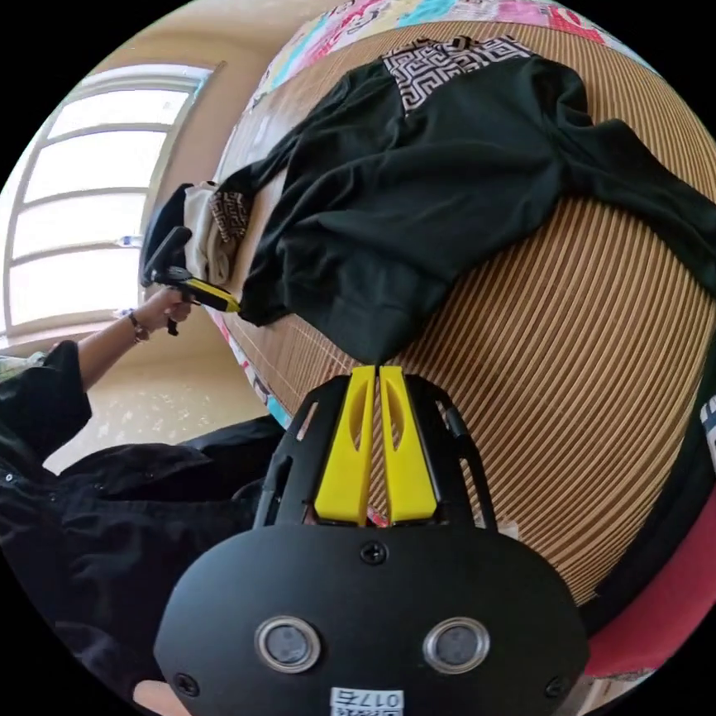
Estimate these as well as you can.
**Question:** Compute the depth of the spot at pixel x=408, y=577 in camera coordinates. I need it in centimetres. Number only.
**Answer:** 3.5

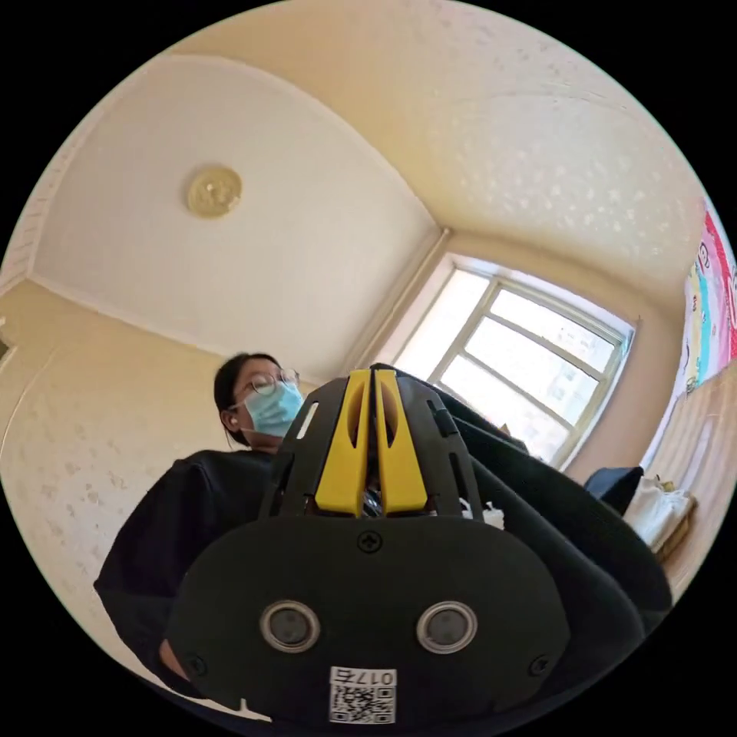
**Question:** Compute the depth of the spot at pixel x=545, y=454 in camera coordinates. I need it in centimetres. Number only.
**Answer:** 126.2

